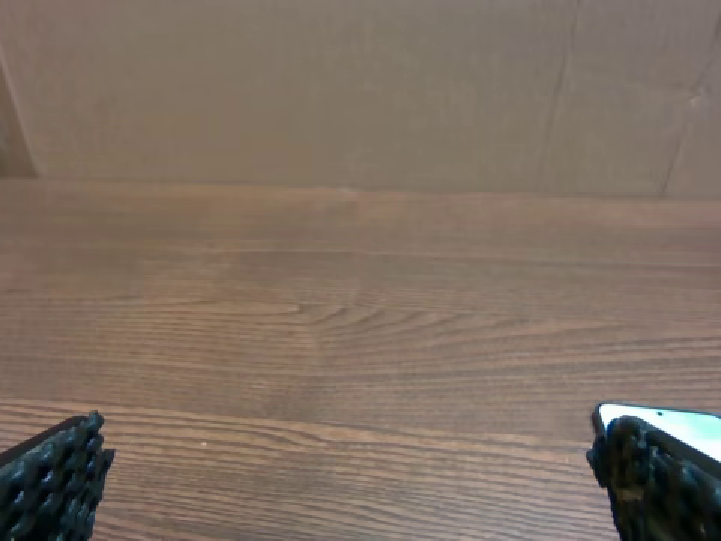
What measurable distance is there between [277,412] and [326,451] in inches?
1.76

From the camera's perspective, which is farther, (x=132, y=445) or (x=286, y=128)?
(x=286, y=128)

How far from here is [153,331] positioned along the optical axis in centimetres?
37.9

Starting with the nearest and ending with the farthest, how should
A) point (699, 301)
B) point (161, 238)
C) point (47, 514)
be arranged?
point (47, 514) → point (699, 301) → point (161, 238)

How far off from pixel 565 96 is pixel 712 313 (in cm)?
27.8

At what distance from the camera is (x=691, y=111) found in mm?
552

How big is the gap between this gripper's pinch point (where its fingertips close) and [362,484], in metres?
0.196

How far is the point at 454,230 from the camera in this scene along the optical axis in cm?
52.4

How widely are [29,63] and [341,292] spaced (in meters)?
0.497

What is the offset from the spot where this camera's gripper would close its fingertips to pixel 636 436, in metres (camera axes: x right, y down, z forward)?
(0.053, -0.005, -0.009)

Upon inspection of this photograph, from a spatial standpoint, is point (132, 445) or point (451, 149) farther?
point (451, 149)

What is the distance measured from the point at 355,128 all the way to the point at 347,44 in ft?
0.305

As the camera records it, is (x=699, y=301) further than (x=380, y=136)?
No

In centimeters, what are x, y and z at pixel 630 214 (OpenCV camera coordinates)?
(30.3, -6.3, 56.1)

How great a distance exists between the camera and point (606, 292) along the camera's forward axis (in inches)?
16.98

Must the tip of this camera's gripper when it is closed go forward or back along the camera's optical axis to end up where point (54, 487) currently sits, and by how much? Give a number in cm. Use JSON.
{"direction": "back", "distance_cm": 1.8}

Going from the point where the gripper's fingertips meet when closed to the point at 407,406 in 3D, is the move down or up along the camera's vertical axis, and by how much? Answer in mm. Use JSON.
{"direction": "down", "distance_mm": 55}

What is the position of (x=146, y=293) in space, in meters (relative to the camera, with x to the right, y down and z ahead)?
(-0.190, 0.021, 0.422)

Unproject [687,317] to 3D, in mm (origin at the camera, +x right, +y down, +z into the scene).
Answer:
(262, 38, 402)

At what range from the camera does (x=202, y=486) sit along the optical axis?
26.8cm

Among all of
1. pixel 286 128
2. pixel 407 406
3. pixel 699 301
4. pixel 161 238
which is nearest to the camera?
pixel 407 406

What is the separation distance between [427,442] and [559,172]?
1.383 ft

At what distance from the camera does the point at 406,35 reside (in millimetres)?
531

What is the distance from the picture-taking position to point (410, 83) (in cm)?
55.6

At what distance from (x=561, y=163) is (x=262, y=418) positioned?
468mm

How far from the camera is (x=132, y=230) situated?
1.704 ft

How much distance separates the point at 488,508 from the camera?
260mm
